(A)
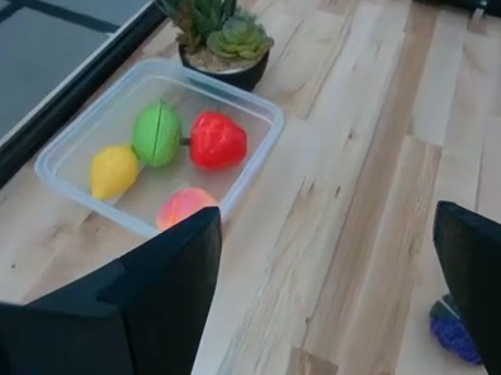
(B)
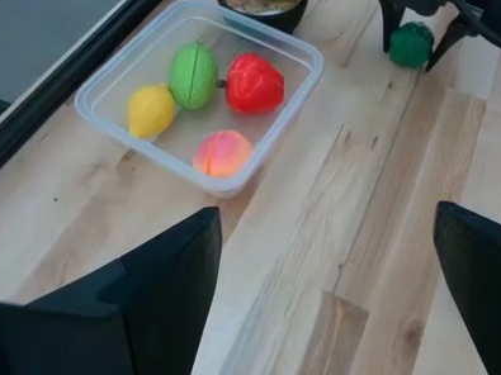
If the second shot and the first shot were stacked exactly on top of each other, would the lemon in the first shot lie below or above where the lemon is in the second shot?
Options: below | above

below

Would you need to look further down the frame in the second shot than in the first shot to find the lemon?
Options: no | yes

no

